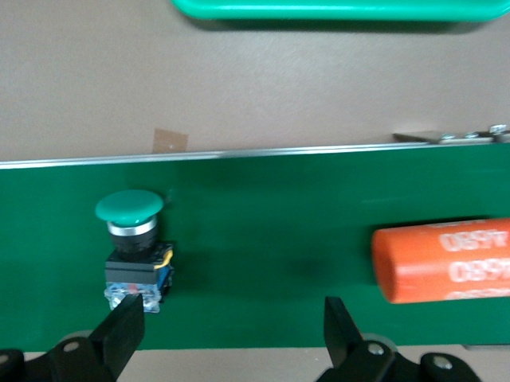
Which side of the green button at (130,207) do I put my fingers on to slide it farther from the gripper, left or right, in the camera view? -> Right
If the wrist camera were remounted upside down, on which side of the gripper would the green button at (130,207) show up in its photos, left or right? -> Right
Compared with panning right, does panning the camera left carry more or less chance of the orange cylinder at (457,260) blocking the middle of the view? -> Less
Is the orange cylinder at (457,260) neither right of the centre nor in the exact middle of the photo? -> No
